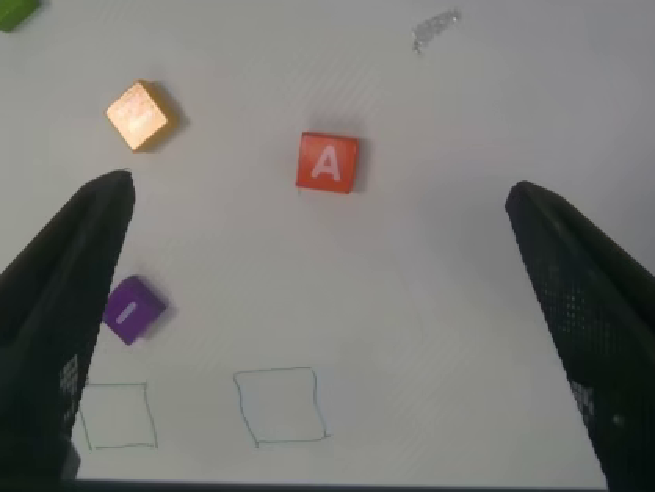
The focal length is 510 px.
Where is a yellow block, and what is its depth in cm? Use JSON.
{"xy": [143, 123], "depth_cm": 28.6}
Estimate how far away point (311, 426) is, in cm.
30.9
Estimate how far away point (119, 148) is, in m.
0.308
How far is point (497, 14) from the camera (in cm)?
26.4
